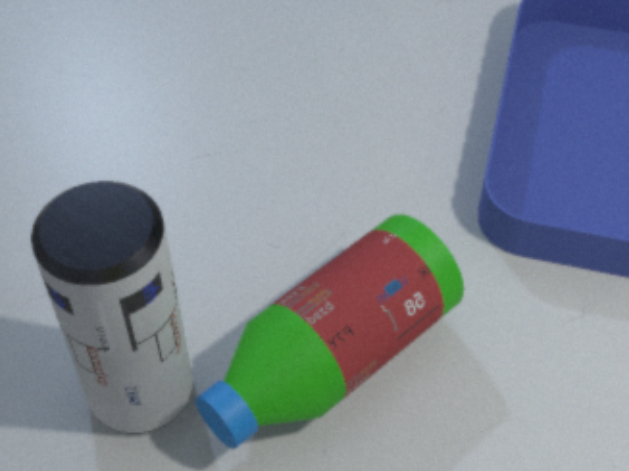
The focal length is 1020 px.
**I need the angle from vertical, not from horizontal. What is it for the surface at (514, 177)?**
About 90 degrees

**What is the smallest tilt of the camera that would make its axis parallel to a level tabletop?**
About 52 degrees

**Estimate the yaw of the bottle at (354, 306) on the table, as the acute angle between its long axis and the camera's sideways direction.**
About 43 degrees

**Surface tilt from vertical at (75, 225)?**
About 90 degrees

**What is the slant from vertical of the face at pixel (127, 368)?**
About 0 degrees

